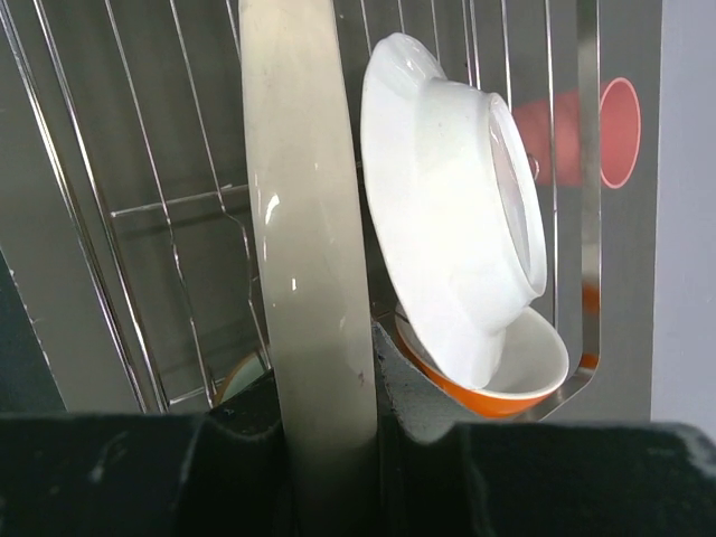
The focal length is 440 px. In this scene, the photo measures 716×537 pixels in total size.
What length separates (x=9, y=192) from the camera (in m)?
0.21

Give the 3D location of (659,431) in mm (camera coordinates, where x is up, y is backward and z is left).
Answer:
(-13, -34, -24)

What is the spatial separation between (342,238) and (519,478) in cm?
4.5

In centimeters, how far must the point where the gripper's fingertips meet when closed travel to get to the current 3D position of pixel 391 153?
8.6

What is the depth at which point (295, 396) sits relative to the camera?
7.3cm

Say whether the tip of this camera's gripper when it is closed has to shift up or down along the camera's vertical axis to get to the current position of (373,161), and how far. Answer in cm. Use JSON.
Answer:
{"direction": "up", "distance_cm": 6.7}

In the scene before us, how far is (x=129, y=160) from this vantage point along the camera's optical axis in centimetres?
23.8

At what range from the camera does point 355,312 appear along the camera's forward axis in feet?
0.23

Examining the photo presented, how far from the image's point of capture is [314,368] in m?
0.07

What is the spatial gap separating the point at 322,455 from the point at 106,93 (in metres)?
0.23

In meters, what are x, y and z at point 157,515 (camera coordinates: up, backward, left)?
(-0.017, -0.030, 0.014)

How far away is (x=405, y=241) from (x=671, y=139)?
57.1 centimetres

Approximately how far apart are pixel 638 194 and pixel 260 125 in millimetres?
640

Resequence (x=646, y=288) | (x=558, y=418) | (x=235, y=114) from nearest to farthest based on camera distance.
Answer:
1. (x=235, y=114)
2. (x=558, y=418)
3. (x=646, y=288)

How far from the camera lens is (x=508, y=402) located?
0.25 meters

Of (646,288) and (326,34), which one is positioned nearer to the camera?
(326,34)

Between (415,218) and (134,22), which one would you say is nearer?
(415,218)

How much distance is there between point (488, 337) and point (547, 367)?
6.4cm

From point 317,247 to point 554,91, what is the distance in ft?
1.51

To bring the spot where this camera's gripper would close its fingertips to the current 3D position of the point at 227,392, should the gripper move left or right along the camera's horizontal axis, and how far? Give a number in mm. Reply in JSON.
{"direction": "left", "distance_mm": 68}

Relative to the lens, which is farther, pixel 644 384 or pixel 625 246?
pixel 644 384

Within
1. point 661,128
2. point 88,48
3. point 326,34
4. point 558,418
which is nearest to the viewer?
point 326,34

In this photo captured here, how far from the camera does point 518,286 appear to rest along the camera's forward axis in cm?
22.6

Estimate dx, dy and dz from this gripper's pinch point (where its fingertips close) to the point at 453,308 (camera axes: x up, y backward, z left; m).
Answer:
(0.003, -0.061, -0.050)

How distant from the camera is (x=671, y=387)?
66.8 cm

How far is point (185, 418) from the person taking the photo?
0.04 m

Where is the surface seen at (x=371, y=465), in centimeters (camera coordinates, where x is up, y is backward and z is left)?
(-3.4, -7.7, -0.2)
